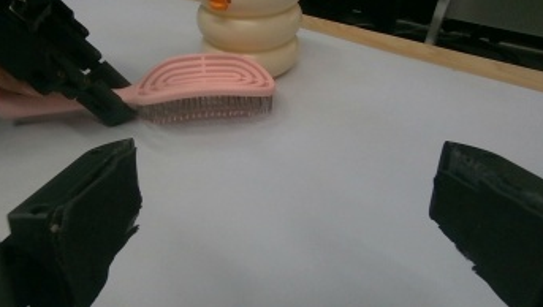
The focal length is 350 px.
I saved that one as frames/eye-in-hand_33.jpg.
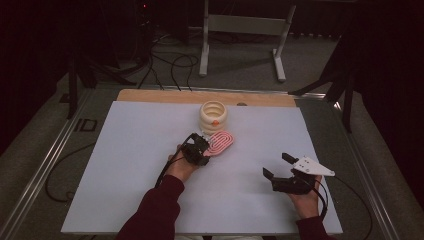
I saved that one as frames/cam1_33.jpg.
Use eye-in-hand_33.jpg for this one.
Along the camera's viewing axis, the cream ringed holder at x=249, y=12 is twenty-nine centimetres out.
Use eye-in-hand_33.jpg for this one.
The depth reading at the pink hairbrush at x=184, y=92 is twenty-six centimetres.
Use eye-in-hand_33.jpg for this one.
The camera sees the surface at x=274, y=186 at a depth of twenty-four centimetres.
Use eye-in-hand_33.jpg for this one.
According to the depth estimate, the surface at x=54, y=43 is twenty-five centimetres from the camera.
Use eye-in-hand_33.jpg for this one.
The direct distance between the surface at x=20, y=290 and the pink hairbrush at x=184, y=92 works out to twenty-one centimetres.
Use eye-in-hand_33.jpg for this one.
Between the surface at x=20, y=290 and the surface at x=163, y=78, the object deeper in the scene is the surface at x=163, y=78.
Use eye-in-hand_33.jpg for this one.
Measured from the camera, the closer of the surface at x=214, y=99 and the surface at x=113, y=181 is the surface at x=113, y=181.
